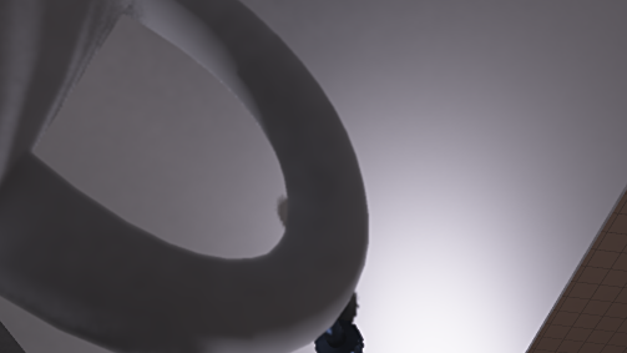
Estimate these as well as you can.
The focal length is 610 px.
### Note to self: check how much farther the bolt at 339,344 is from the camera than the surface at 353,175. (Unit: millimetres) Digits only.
73

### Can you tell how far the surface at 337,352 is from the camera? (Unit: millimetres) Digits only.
147

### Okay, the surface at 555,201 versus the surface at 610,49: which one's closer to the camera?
surface at 610,49

